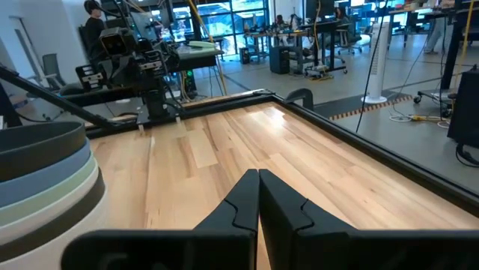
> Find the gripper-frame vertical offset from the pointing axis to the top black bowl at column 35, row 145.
2.4 centimetres down
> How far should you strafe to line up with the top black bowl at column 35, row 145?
18.6 centimetres left
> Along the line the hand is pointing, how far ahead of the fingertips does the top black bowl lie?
9.7 centimetres
